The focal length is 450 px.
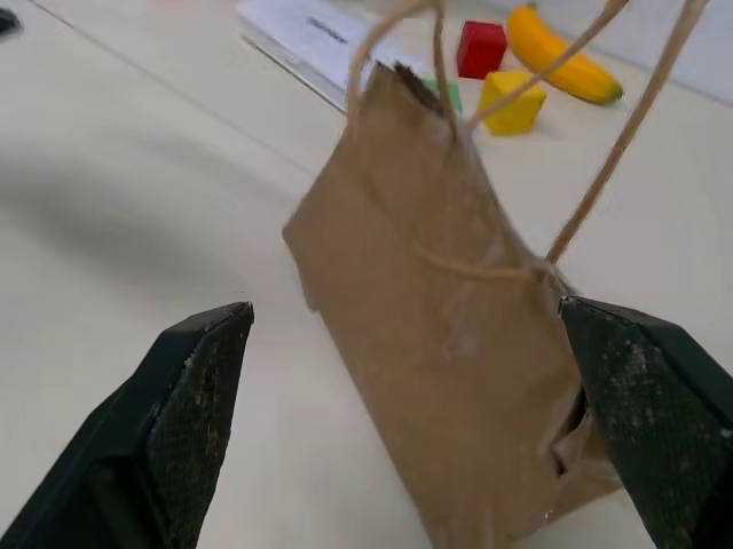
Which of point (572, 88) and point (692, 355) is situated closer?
point (692, 355)

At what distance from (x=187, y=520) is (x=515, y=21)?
600 mm

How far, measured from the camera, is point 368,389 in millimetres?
239

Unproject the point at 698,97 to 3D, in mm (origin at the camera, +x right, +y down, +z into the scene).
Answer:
(384, -200, 511)

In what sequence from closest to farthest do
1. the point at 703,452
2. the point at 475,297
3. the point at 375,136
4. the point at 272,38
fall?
the point at 703,452 < the point at 475,297 < the point at 375,136 < the point at 272,38

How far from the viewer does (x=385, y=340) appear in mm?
222

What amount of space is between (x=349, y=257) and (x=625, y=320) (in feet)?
0.570

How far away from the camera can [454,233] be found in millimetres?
180

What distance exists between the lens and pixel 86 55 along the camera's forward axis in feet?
1.399

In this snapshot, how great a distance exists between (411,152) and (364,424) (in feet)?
0.472

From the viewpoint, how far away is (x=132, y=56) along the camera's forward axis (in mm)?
434

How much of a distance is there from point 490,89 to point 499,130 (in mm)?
38

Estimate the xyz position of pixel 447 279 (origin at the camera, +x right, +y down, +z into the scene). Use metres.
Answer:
(0.035, 0.003, 0.185)

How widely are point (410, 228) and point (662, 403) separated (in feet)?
0.471

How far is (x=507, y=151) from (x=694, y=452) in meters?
0.379

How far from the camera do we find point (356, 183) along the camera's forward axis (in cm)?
23.6

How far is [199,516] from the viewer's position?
0.234ft

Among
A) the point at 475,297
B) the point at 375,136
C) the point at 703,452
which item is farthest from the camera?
the point at 375,136

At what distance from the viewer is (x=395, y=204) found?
0.212 meters

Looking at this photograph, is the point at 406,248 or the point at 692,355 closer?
the point at 692,355

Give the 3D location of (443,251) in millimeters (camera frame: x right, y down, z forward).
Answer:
(33, -9, 186)

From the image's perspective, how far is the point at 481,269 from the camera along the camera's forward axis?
0.167 m

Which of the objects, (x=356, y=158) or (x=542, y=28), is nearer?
(x=356, y=158)
